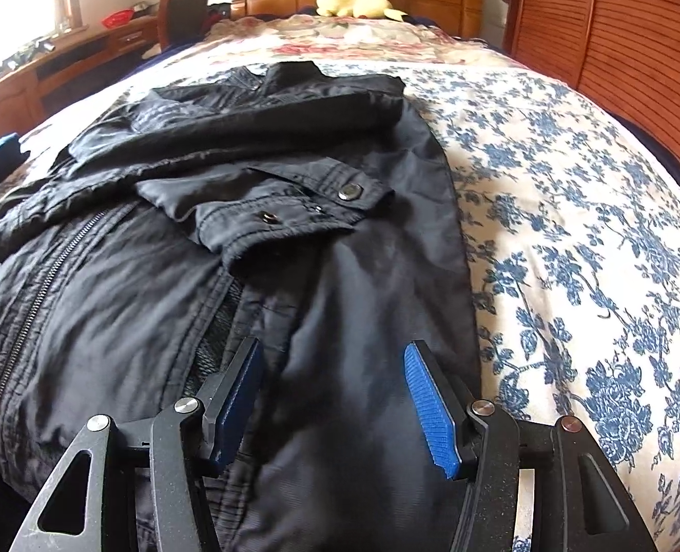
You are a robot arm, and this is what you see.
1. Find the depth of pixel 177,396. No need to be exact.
108 mm
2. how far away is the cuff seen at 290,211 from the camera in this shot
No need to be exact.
186 mm
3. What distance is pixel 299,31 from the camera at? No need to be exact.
1123 mm
